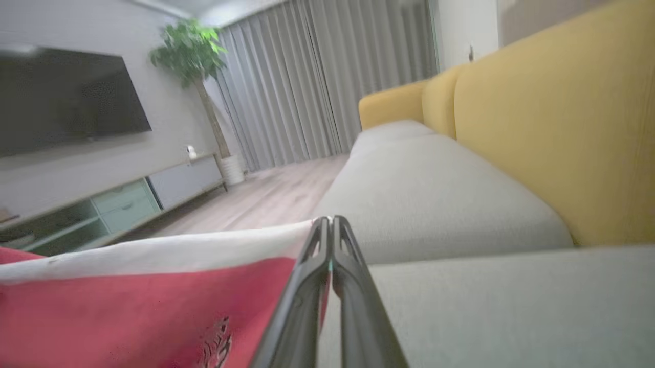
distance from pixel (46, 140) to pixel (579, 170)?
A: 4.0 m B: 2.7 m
B
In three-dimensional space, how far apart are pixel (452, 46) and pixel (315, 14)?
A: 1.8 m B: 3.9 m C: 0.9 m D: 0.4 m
A
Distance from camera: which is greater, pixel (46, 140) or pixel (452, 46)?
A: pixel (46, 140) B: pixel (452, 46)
B
